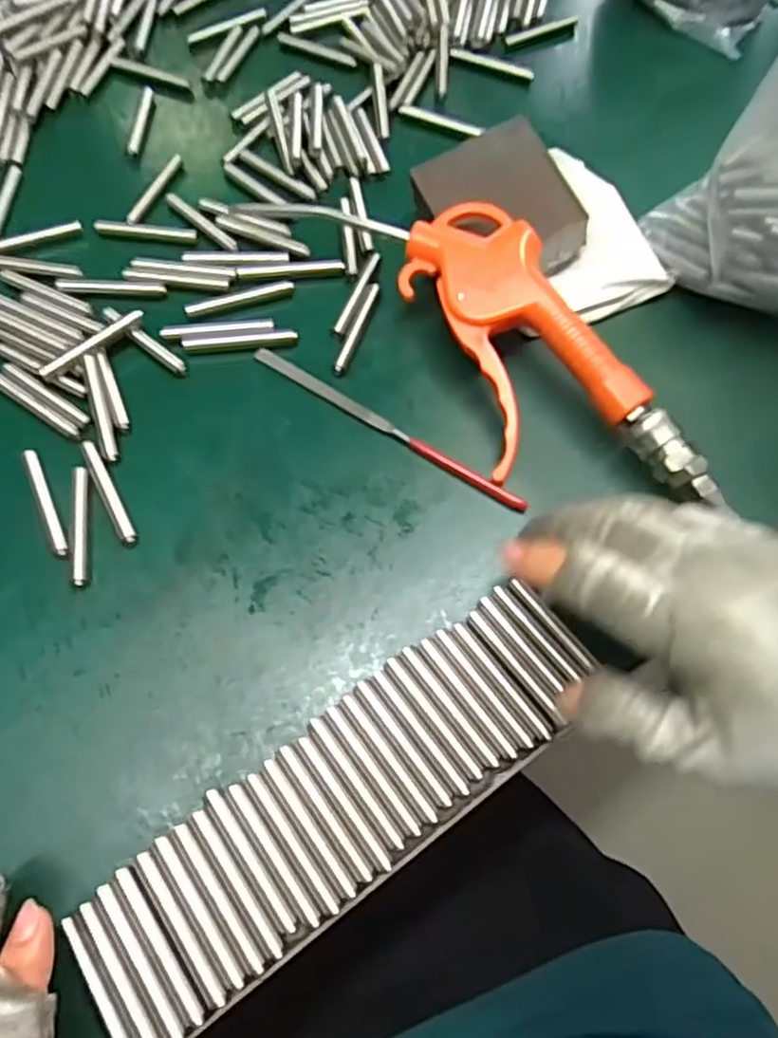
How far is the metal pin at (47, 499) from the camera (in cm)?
31.3
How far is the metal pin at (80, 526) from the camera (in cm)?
30.9
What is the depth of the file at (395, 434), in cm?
33.1
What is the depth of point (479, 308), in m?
0.31
